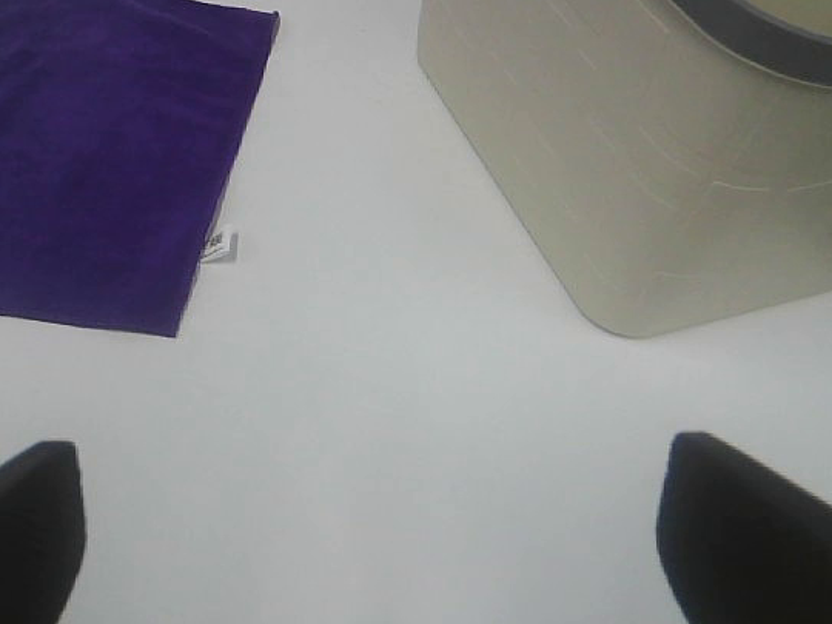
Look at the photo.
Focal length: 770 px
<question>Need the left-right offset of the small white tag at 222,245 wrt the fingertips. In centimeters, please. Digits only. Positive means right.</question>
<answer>-7.6</answer>
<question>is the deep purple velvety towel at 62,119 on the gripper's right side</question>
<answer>no</answer>
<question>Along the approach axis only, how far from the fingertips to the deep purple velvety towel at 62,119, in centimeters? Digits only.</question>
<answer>38.8</answer>
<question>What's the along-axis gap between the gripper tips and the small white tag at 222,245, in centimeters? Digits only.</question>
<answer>31.6</answer>
